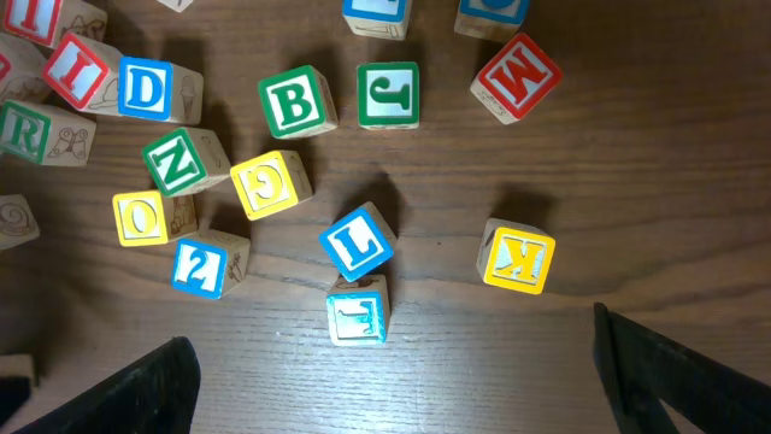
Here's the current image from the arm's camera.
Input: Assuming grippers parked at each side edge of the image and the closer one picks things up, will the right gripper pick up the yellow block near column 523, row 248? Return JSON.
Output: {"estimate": "yes"}
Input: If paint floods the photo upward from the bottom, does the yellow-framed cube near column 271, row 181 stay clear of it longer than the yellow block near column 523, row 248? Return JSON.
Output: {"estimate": "yes"}
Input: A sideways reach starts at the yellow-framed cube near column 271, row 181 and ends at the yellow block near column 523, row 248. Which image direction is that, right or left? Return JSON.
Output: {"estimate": "right"}
